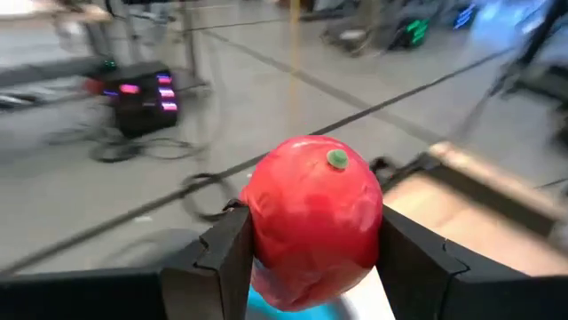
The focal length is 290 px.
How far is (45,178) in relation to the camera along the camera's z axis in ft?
6.038

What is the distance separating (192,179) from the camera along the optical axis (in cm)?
189.4

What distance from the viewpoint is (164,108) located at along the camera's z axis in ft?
7.627

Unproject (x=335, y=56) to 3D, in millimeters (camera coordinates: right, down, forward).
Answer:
(717, -1534, 4135)

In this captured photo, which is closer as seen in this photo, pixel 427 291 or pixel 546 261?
pixel 427 291

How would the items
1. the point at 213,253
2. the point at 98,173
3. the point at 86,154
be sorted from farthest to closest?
1. the point at 86,154
2. the point at 98,173
3. the point at 213,253

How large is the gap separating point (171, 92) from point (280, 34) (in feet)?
10.486

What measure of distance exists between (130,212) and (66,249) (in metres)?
0.337

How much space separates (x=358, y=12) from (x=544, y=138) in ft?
9.984

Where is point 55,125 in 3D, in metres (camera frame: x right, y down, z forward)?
(-1.876, -0.302, 2.310)

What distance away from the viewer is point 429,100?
10.172ft

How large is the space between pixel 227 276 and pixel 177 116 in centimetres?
256.9

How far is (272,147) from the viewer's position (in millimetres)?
2265

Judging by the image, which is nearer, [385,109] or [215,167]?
[215,167]

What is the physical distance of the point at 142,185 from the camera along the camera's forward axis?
183.3cm

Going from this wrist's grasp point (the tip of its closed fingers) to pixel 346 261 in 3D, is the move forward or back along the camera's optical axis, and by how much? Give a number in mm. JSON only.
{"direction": "back", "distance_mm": 23}

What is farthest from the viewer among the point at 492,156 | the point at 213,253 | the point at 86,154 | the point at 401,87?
the point at 401,87

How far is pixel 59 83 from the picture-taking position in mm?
2166

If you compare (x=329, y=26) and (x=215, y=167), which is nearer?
(x=215, y=167)

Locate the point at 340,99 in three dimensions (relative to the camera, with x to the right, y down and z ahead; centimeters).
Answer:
(56.9, -67.0, 302.1)

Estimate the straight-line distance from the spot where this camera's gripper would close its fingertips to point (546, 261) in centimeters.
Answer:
63.2

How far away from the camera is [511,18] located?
4.469 m

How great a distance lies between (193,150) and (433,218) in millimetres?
1872

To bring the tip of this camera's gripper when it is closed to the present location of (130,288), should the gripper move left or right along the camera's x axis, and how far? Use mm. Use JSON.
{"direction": "left", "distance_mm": 30}

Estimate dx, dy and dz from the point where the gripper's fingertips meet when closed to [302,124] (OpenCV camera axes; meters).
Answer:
(0.133, -0.367, 2.464)

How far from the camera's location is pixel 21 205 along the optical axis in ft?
5.419
